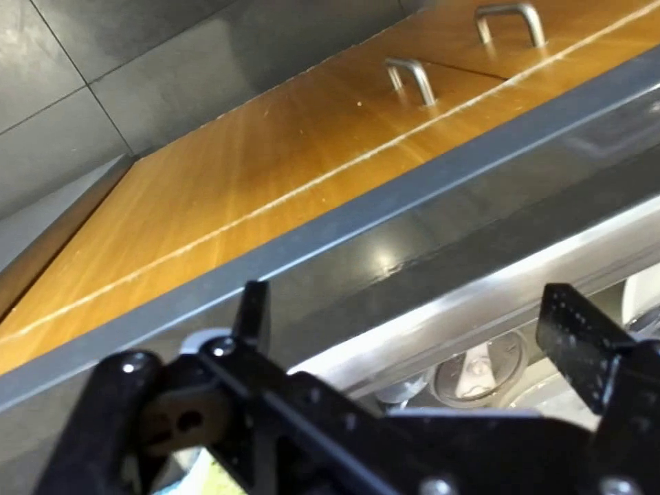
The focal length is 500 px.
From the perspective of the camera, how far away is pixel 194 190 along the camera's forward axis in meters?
0.54

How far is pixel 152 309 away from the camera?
0.24m

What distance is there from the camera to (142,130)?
39.66 inches

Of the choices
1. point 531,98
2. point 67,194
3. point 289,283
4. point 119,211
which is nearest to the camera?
point 289,283

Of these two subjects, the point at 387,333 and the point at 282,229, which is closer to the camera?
the point at 387,333

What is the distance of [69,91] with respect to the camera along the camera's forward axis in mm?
965

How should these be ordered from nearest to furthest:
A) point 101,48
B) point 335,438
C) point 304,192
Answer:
point 335,438
point 304,192
point 101,48

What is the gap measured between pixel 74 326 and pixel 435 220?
28.1 centimetres

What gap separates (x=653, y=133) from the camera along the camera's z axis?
21.2 centimetres

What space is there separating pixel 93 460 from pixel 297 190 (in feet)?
1.02

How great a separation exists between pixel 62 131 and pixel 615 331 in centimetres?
108.6

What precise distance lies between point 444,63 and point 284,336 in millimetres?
361

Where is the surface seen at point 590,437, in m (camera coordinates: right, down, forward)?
(0.041, 0.030, 0.082)

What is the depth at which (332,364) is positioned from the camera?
233mm

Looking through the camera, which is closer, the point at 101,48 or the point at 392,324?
the point at 392,324

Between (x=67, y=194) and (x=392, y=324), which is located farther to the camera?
(x=67, y=194)

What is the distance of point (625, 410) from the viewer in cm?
9.0

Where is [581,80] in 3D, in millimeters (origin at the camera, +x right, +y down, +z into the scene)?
(148, -99, 302)

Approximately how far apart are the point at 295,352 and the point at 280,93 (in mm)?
711

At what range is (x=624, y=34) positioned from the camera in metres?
0.33

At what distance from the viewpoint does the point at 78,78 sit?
95.8cm

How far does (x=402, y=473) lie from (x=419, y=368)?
175 millimetres

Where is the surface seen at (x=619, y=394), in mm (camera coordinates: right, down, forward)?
(53, 27, 94)
